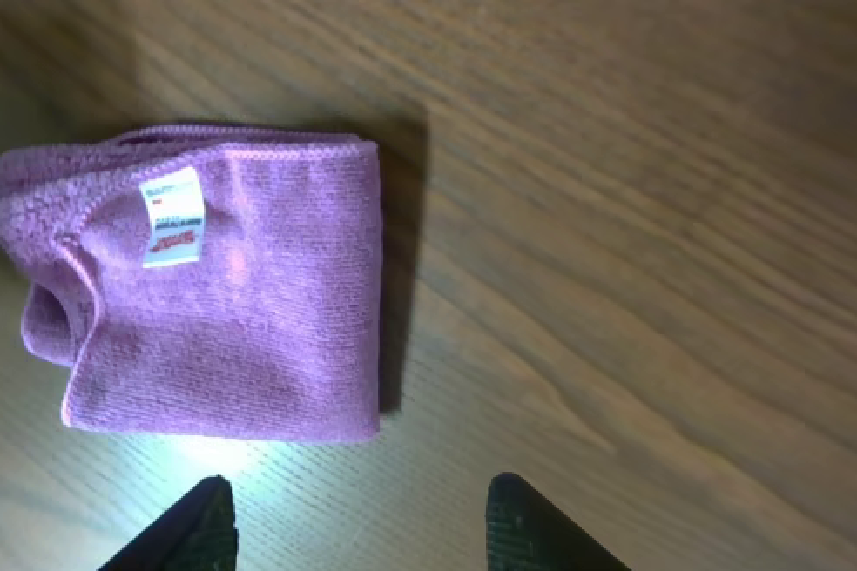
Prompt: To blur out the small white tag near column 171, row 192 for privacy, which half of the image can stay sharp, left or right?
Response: right

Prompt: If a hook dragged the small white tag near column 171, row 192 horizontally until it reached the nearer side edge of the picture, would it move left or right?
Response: left

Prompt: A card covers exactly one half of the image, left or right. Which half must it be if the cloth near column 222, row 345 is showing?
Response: right

